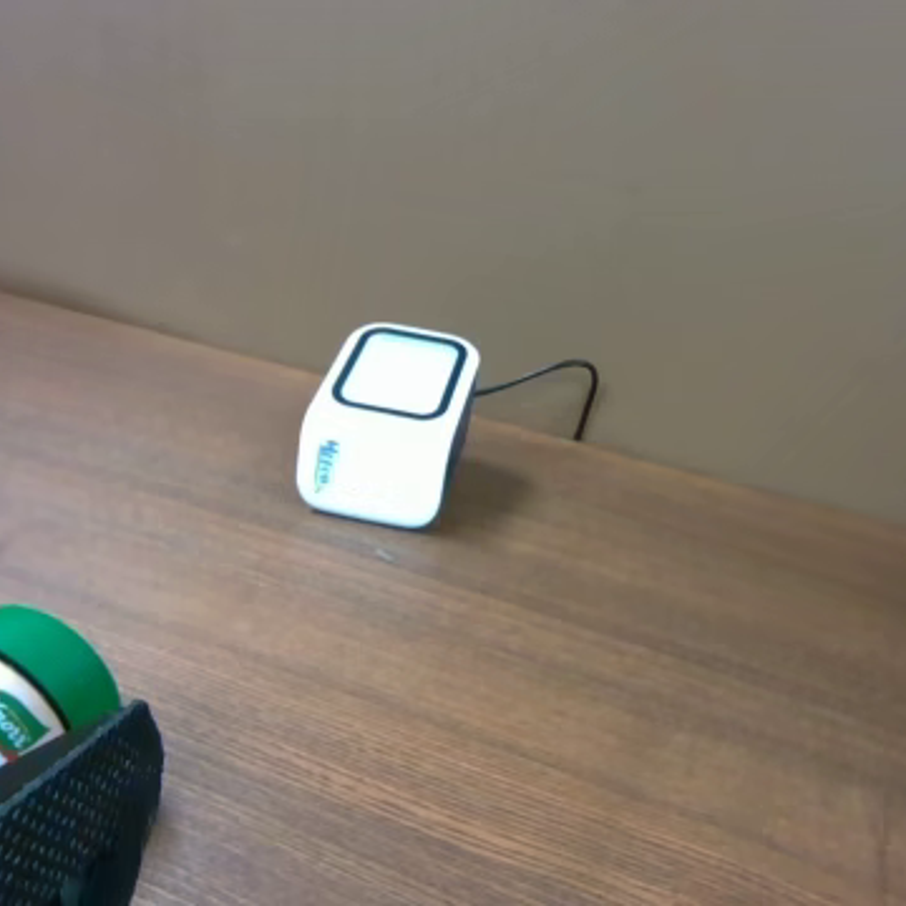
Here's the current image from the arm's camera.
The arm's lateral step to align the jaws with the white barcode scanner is 0.101 m to the left.
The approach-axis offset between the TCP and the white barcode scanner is 0.390 m.
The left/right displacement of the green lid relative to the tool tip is 0.179 m to the left.
